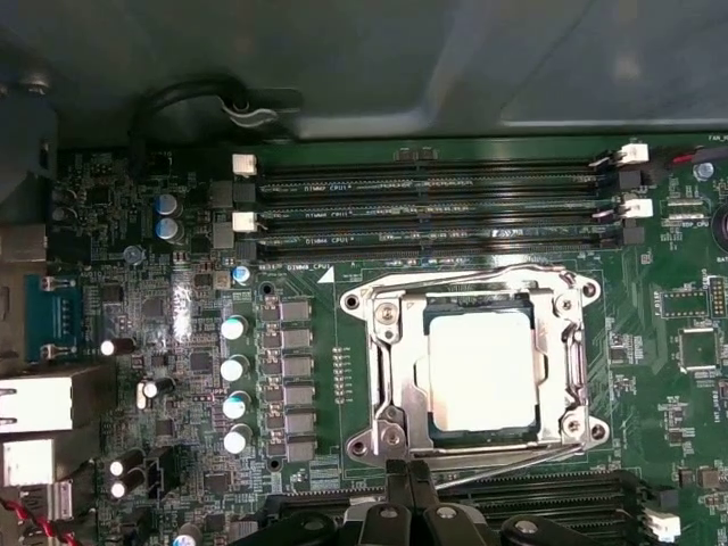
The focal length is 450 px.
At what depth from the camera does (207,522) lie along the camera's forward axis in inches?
6.58

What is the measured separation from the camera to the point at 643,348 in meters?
0.18

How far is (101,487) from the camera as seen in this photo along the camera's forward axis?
16.5 cm

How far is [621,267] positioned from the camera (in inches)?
7.06

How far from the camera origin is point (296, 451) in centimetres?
16.3

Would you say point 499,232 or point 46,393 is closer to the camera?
point 46,393

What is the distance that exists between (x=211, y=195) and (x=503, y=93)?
111 mm

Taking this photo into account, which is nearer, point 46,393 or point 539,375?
point 46,393

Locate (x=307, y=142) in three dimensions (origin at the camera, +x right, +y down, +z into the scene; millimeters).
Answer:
(-22, -53, 177)

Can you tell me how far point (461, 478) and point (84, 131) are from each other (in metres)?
0.19

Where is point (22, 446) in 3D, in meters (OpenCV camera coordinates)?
(-0.106, 0.052, 0.138)

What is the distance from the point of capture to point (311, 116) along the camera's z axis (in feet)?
0.54

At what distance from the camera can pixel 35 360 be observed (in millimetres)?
158

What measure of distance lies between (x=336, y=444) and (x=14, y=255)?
12.7 cm

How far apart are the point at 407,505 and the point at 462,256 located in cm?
9.3

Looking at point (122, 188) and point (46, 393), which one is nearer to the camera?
point (46, 393)

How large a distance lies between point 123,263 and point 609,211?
0.19 metres

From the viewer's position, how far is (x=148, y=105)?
0.437 ft

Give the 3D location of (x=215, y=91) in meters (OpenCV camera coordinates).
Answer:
(-0.045, -0.056, 0.134)

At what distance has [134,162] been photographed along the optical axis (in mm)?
150

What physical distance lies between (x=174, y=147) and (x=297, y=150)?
47 mm
